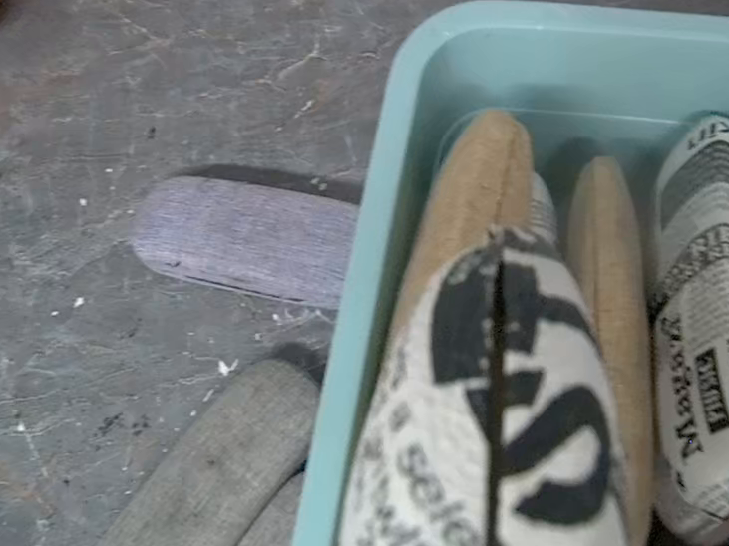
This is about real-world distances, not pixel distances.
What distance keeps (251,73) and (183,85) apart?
5.0 centimetres

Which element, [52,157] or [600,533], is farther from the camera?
[52,157]

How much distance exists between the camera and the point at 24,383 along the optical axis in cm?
45.9

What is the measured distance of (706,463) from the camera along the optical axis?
0.670 ft

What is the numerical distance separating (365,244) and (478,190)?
0.156 feet

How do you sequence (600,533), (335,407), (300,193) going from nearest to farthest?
(600,533) → (335,407) → (300,193)

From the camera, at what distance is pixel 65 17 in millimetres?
560

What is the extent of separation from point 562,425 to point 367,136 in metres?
0.414

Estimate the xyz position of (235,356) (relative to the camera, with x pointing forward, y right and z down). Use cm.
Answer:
(43.6, -7.6, 4.7)

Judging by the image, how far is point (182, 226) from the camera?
433mm

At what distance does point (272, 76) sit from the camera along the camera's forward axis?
0.503 m

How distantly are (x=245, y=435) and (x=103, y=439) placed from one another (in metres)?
0.105

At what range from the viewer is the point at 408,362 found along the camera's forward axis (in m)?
0.079

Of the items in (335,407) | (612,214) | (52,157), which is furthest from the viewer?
(52,157)

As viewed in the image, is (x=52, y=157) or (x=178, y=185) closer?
(x=178, y=185)

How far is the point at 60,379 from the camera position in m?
0.455

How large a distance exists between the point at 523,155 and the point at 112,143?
1.179 ft

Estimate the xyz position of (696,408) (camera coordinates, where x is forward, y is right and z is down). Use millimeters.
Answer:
(211, 112, 42)

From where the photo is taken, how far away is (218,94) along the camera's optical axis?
507 millimetres

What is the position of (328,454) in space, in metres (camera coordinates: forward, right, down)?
(0.230, -0.010, 0.056)

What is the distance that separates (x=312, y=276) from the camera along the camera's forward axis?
1.329 feet
